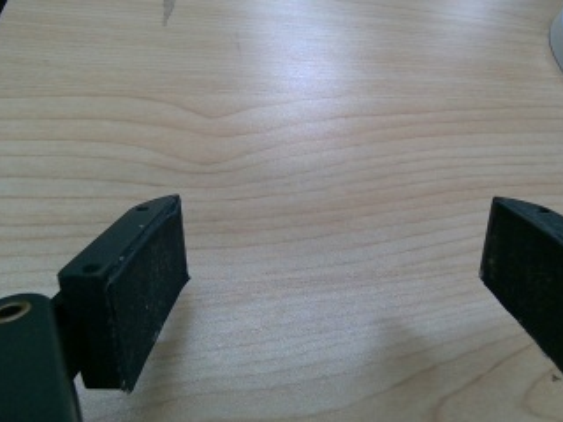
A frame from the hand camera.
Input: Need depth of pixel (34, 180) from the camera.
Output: I'd estimate 13.0 cm.
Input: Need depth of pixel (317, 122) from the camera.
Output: I'd estimate 16.3 cm.
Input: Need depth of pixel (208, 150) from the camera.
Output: I'd estimate 14.6 cm.
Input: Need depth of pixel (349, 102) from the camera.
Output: I'd estimate 17.3 cm.
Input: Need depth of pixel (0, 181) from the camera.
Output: I'd estimate 12.9 cm.
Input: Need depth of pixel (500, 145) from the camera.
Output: I'd estimate 16.9 cm.
